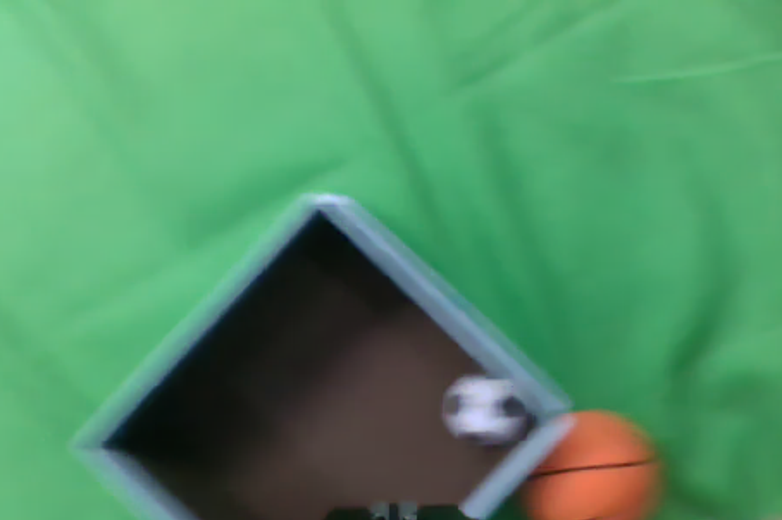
Prompt: How much is the width of the black-and-white ball? Tell me briefly.
Response: Close to 3.1 cm.

Prompt: What depth would a depth sensor at the camera report for the black-and-white ball? Tell me briefly.
Response: Close to 35.5 cm.

Prompt: When you look at this picture and think about how far things are from the camera, which would you say is nearer, the box @ (x=271, y=424) or the orange basketball? Tell me briefly.
Response: The orange basketball is closer to the camera.

